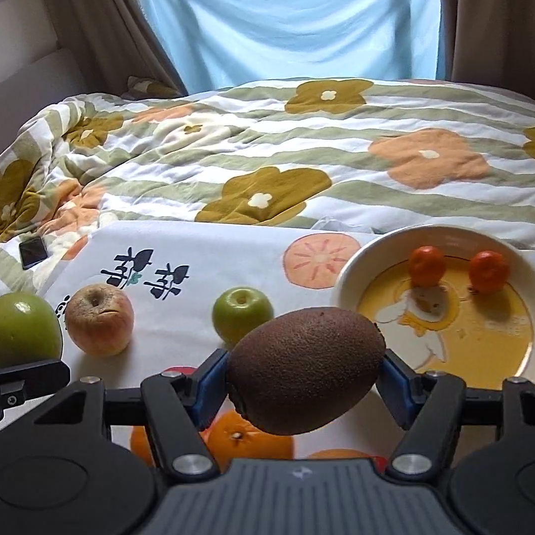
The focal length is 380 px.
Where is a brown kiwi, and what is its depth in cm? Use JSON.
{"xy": [302, 367], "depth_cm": 11.7}
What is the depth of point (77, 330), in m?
0.298
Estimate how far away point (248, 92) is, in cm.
123.8
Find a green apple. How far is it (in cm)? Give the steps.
Pixel: (241, 309)
Edge pixels: (215, 328), (263, 294)
Apparent size = √((263 - 215)² + (328 - 294)²) = 59 px
Actual size ≈ 5.1 cm
Depth = focal length × actual size / apparent size = 380 × 5.1 / 59 = 32.8 cm
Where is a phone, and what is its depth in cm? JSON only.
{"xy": [32, 250], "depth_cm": 82.8}
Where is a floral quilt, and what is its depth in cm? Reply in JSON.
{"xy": [366, 155], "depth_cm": 86.1}
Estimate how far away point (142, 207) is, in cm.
88.6
